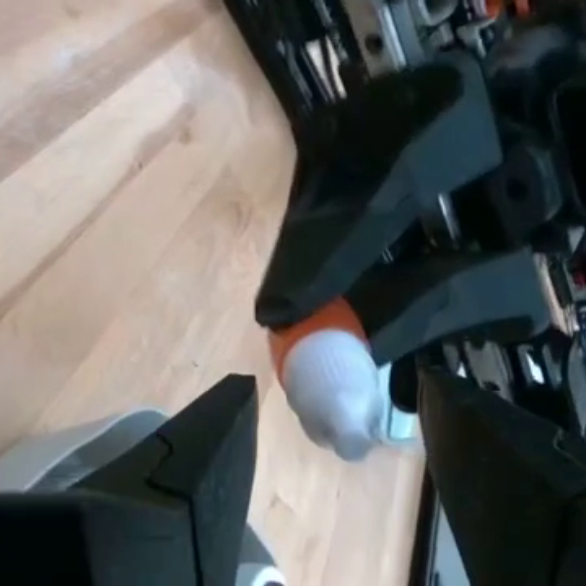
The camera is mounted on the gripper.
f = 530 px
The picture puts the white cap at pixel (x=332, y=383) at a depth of ninety-eight millimetres.
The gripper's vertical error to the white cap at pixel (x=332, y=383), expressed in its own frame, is six millimetres up.
